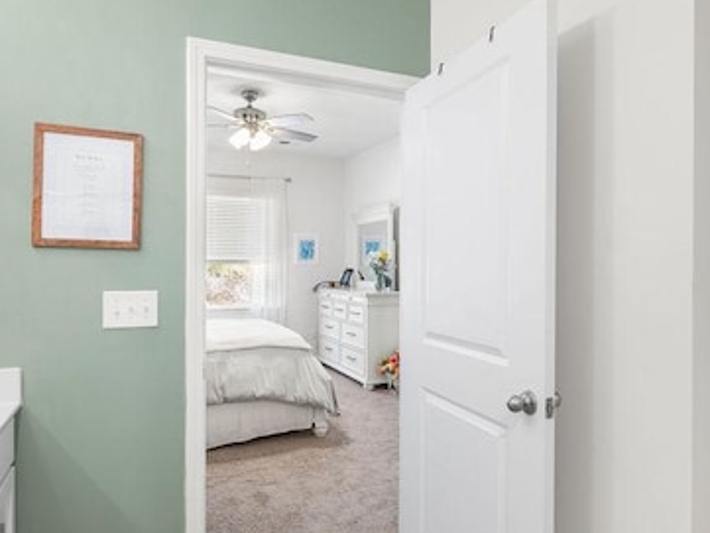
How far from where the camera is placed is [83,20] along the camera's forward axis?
5.75 feet

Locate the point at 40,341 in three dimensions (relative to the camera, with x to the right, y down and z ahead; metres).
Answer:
(-0.99, 0.24, 1.70)

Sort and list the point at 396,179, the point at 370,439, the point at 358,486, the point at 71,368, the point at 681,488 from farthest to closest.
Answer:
the point at 396,179, the point at 370,439, the point at 358,486, the point at 71,368, the point at 681,488

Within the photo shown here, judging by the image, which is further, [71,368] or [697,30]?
[71,368]

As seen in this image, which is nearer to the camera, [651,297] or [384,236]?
[651,297]

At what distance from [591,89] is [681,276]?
1.92ft

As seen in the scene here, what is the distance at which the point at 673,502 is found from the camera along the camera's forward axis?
4.12 ft

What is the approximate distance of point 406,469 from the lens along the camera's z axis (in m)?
2.15

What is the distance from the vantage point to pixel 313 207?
6743 millimetres

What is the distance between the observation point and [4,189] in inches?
65.6

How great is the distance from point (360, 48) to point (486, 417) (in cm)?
146

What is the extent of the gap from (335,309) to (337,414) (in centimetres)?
214

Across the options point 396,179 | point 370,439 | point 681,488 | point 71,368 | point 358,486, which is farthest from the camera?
point 396,179

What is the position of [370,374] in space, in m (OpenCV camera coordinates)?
(0.16, 1.10, 5.42)

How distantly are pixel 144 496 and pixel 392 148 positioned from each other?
465 centimetres

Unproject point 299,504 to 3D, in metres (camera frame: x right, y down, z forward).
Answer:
(-0.29, 1.26, 2.83)

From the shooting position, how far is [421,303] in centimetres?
201

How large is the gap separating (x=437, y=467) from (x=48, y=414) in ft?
4.28

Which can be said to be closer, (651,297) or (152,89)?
(651,297)

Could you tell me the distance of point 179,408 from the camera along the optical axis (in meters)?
1.85

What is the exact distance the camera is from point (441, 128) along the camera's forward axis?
189 centimetres

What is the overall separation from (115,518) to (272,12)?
184cm

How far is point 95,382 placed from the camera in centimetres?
176
